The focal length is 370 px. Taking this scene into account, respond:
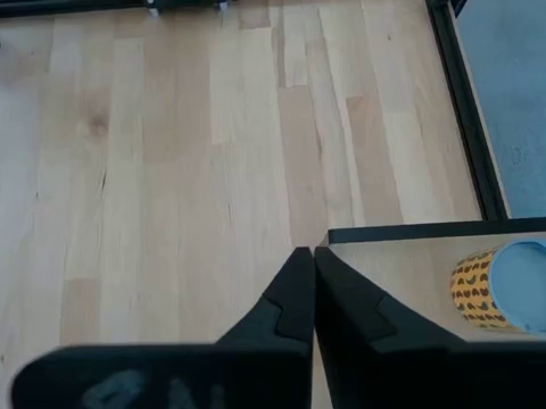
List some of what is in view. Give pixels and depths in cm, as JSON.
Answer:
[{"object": "yellow can", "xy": [512, 289], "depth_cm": 24.2}]

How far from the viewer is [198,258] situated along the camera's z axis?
452 mm

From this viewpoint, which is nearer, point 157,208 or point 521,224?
point 521,224

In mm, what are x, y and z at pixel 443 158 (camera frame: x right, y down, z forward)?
(225, -61, 485)

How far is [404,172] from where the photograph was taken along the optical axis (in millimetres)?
481

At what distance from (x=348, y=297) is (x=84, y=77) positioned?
580 millimetres

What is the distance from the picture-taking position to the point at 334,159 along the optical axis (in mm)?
488

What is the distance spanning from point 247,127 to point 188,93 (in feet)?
0.335

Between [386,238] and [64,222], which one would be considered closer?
[386,238]

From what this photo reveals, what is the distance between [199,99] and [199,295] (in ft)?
0.886

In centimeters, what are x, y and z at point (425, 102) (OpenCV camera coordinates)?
(21.3, -14.2, 51.1)

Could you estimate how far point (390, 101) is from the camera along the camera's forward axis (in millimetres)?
512

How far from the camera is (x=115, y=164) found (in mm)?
491

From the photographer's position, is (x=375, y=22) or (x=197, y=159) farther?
(x=375, y=22)

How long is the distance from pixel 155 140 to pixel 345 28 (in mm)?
326

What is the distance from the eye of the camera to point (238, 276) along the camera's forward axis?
44.5 cm

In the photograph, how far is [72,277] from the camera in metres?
0.447

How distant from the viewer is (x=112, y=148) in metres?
0.498
